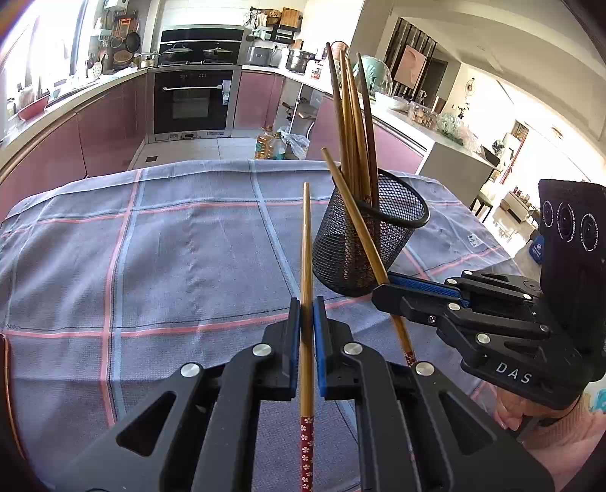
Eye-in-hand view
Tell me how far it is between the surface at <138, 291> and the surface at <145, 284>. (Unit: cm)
1.0 cm
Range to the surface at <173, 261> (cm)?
19.2 cm
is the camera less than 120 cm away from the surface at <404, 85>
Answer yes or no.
no
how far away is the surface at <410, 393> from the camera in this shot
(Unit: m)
0.061 m
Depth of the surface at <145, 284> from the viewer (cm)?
16.7 cm
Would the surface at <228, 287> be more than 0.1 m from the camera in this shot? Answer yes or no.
yes
